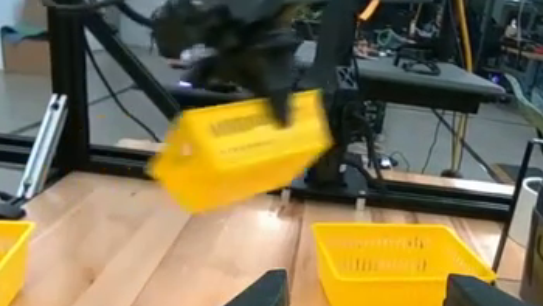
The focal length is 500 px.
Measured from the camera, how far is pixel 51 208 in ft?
2.03

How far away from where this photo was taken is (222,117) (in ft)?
1.45

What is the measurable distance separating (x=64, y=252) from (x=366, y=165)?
0.47 meters

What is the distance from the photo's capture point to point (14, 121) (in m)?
3.27

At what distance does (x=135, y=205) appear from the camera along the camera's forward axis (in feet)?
2.11

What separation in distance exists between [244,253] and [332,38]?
0.30 metres

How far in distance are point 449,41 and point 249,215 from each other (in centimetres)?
89.3

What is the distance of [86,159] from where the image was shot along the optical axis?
74.6 cm

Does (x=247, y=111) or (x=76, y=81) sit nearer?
(x=247, y=111)

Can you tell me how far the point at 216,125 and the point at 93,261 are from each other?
198mm

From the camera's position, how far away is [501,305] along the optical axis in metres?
0.08

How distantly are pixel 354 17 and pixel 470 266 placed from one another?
0.36 metres

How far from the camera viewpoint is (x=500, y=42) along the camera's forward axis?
4189 mm

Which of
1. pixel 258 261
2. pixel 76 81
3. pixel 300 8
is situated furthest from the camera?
pixel 76 81

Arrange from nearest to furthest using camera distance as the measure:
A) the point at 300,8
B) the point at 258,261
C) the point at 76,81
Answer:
the point at 300,8
the point at 258,261
the point at 76,81

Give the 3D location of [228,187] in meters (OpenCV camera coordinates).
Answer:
(-0.036, 0.031, 0.450)

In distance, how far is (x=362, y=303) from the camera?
1.380 ft

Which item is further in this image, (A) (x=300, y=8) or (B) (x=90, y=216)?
(B) (x=90, y=216)

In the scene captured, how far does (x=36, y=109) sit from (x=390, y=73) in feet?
9.94

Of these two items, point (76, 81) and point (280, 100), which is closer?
point (280, 100)

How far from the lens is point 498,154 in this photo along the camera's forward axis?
3299 millimetres

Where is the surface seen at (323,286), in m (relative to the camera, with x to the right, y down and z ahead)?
(0.052, 0.133, 0.489)

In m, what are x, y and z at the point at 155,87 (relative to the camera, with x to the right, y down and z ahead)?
(-0.153, -0.086, 0.710)
